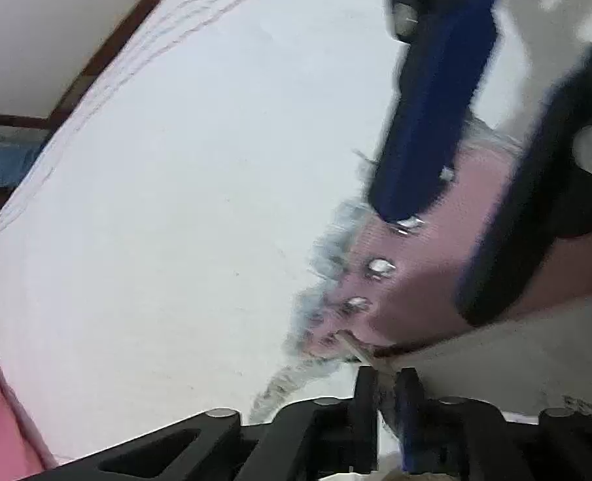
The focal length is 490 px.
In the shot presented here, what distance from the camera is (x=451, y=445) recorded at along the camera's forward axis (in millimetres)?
89

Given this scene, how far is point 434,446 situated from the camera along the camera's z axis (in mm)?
90

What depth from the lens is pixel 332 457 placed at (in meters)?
0.095

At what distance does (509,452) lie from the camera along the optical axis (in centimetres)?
7.1

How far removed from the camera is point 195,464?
7.4 cm

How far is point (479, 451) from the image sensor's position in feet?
0.240
